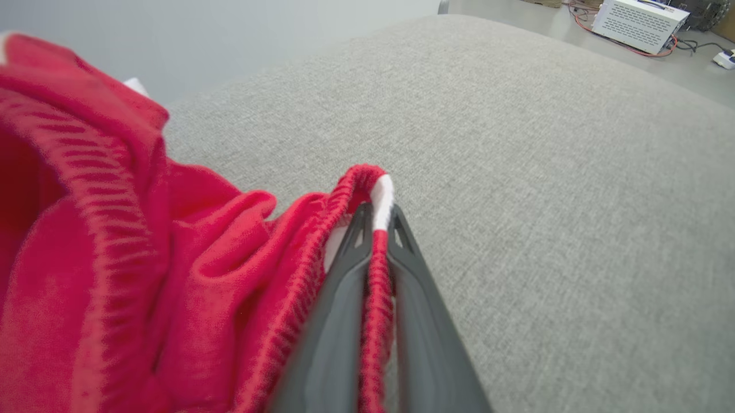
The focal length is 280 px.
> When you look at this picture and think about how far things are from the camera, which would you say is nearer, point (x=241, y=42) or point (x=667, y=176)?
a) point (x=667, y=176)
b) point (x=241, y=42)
a) point (x=667, y=176)
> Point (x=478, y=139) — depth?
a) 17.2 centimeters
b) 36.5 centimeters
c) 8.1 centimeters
a) 17.2 centimeters
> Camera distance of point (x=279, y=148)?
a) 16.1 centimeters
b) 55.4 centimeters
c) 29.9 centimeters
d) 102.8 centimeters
a) 16.1 centimeters
